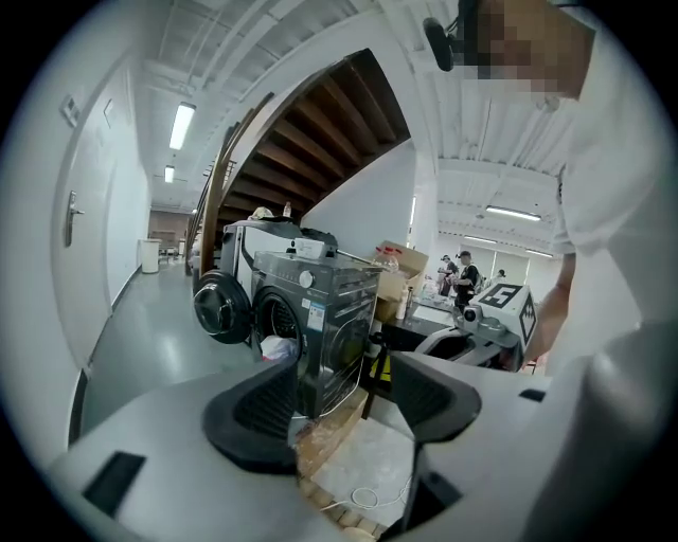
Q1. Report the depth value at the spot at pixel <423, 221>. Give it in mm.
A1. 2220

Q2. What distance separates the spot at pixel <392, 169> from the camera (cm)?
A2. 178.0

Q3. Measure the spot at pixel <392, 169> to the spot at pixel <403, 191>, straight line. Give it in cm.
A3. 33.1

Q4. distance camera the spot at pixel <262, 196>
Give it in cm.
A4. 181.2

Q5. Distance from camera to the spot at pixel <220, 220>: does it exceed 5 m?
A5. no

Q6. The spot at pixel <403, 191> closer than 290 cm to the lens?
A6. yes

